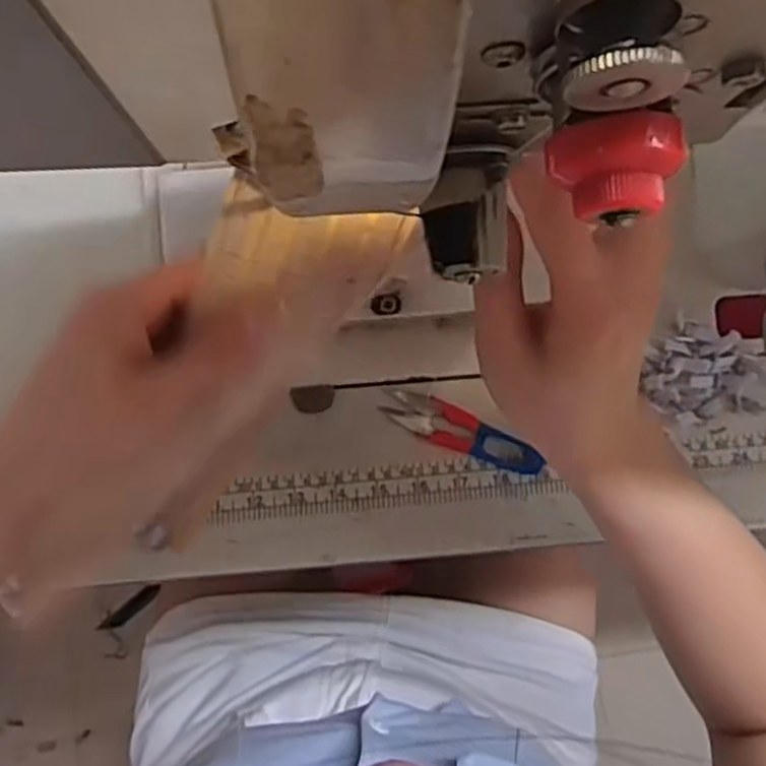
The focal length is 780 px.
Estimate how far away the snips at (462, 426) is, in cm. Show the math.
Edges: (387, 393), (544, 468)
Real size ≈ 11.0 cm
Size in the image = √((544 - 387)² + (468 - 393)²) = 174 px
Distance from the camera = focal length · real size / size in the image = 780 · 11.0 / 174 = 49.3 cm
